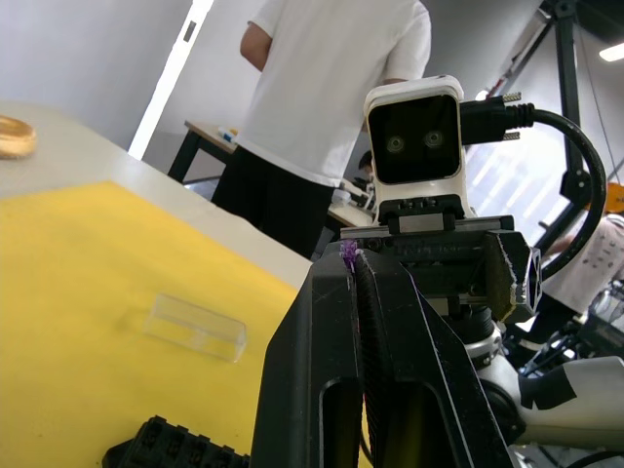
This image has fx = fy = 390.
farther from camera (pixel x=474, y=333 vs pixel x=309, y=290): pixel x=474, y=333
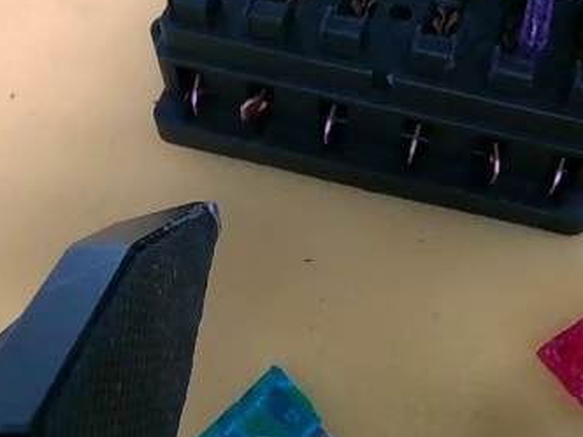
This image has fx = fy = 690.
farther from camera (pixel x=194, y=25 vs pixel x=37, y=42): pixel x=37, y=42
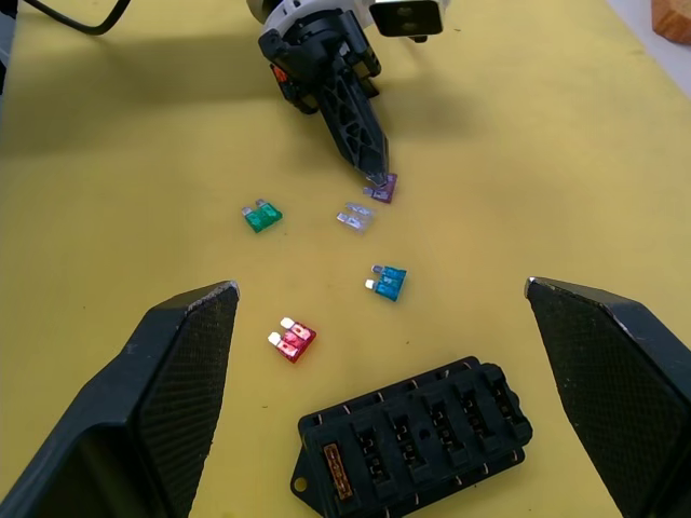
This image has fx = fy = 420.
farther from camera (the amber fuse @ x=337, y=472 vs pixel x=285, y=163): pixel x=285, y=163
